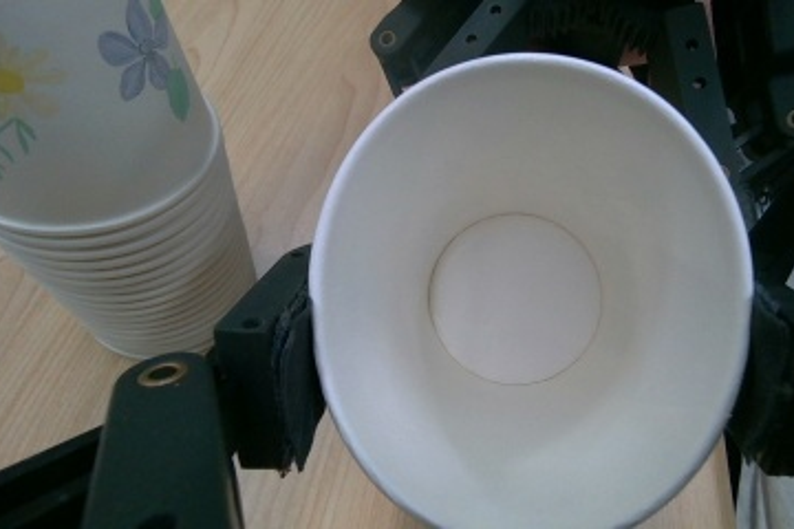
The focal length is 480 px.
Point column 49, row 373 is 0.0 cm above the table.
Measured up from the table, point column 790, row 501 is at 1.9 cm.
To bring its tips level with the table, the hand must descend 12.6 cm.
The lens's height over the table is 21.6 cm.
